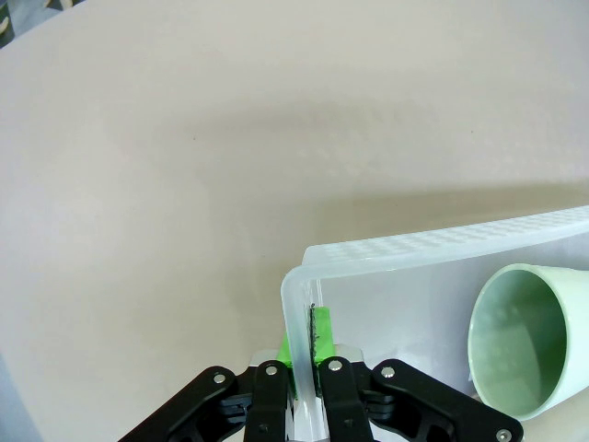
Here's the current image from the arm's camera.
The point at column 393, row 168 is how far from the camera?
(A) 19.6 cm (B) 78.8 cm (C) 39.3 cm (D) 9.8 cm
(A)
The point at column 67, row 362 further away than the point at column 119, row 166?
(A) Yes (B) No
(A)
Compare the point at column 427, row 197 with the point at column 291, row 413: which one is closer to the camera?
(A) the point at column 291, row 413 (B) the point at column 427, row 197
(A)
Give me the range from the camera to the point at column 248, row 45.
(A) 4.1 cm (B) 8.8 cm (C) 19.1 cm
(C)
How far apart, point to point, are the point at column 393, row 168 and the point at column 67, row 362?
(A) 33.6 cm (B) 20.4 cm
(A)
The point at column 9, row 180 — depth?
(A) 43.7 cm (B) 22.8 cm
(B)
